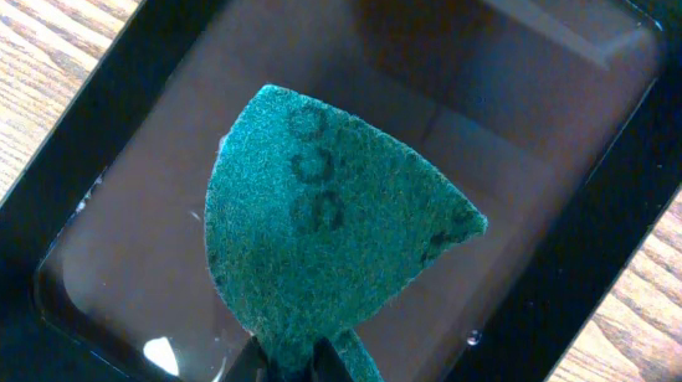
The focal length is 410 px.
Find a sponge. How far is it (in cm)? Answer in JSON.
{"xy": [336, 213], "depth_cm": 8.3}
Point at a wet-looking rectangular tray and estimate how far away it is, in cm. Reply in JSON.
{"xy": [521, 83], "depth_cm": 17.4}
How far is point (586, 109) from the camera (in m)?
0.17
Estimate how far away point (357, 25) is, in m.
0.17
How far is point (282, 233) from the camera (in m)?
0.08
